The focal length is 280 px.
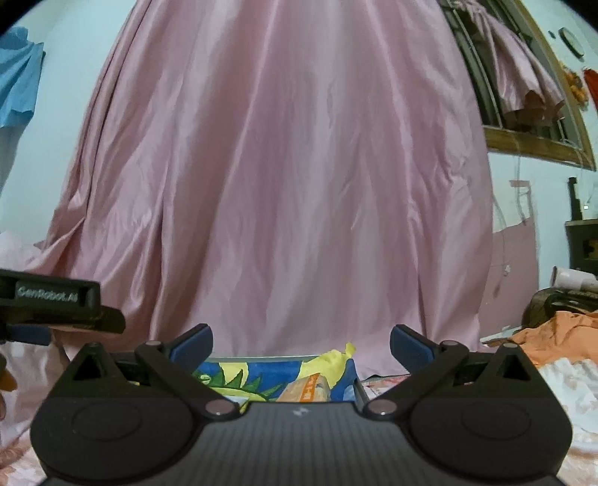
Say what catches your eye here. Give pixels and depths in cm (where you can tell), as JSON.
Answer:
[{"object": "orange snack packet", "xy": [306, 387], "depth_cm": 28.8}, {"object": "wooden-framed window", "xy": [529, 144]}, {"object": "tray", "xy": [269, 359], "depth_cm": 47.0}]

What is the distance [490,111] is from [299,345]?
965 millimetres

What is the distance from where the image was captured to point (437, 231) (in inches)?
22.00

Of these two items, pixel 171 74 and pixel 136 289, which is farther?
pixel 171 74

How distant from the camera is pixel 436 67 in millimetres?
511

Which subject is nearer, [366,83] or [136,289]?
[136,289]

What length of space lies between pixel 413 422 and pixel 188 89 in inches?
25.99

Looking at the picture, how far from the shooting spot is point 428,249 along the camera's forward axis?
1.934 feet

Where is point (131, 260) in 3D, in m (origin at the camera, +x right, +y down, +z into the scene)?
(-0.325, 0.000, 0.459)

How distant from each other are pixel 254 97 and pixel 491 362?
0.711 meters

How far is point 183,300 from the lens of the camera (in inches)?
22.30

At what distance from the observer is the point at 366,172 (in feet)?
1.784

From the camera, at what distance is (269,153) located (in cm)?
57.3

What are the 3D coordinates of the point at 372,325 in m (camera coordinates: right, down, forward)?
(0.157, 0.145, 0.594)

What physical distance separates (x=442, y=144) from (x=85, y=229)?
82.6cm

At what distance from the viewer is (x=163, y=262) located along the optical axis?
47.9 cm

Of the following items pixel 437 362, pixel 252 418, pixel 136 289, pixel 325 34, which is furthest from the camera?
pixel 325 34

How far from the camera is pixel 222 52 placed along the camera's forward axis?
499 millimetres
